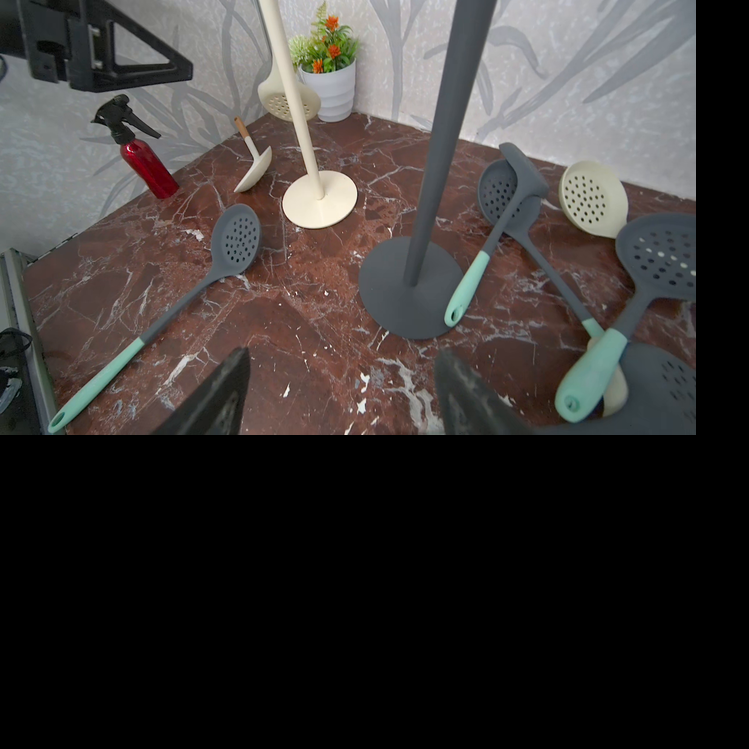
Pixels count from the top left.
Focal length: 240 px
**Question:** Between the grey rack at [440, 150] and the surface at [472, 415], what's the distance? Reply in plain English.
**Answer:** The Euclidean distance from the grey rack at [440, 150] to the surface at [472, 415] measures 0.151 m.

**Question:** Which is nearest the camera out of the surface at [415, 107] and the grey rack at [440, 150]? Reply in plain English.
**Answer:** Of the surface at [415, 107] and the grey rack at [440, 150], the camera is closer to the grey rack at [440, 150].

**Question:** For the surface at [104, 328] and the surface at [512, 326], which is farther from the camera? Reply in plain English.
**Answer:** For the surface at [104, 328] versus the surface at [512, 326], the deeper object is the surface at [104, 328].

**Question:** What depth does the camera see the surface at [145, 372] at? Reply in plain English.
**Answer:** The distance from the camera to the surface at [145, 372] is 0.302 m.

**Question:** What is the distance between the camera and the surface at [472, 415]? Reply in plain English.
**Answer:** The range from the camera to the surface at [472, 415] is 0.070 m.

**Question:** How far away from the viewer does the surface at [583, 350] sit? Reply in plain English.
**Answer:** Along the camera's viewing axis, the surface at [583, 350] is 0.262 m out.

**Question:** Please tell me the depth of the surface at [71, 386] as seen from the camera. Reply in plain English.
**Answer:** In this image, the depth of the surface at [71, 386] is roughly 0.302 m.

